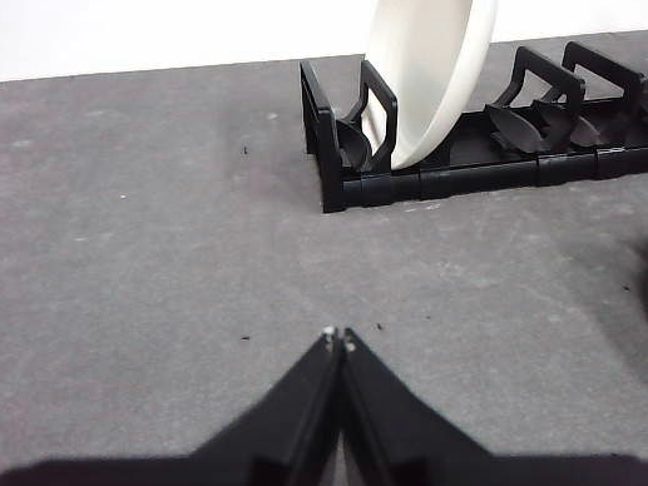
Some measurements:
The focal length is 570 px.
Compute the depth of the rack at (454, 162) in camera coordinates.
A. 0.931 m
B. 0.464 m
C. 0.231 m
B.
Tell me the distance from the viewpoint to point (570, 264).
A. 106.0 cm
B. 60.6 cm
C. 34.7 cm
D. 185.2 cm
C.
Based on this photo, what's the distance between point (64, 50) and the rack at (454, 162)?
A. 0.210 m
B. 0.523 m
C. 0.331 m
B.
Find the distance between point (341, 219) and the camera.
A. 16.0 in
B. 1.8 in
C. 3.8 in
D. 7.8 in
A.
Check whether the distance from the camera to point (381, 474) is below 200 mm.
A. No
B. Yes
B.
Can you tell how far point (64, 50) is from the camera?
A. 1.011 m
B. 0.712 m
B.
